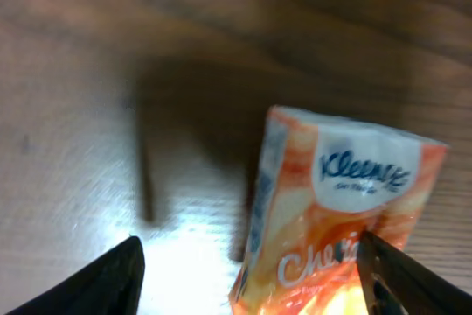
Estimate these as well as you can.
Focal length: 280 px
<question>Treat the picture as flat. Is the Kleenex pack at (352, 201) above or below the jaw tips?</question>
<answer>The Kleenex pack at (352, 201) appears above the jaw tips in the picture.</answer>
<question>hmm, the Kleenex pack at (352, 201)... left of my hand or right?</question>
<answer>To reach the Kleenex pack at (352, 201), the hand has to go right.</answer>
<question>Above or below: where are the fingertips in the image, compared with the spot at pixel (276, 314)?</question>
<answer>In the image, the fingertips are above the spot at pixel (276, 314).</answer>
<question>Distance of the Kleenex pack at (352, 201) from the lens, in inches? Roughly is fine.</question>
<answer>The range from the camera to the Kleenex pack at (352, 201) is 3 in.</answer>
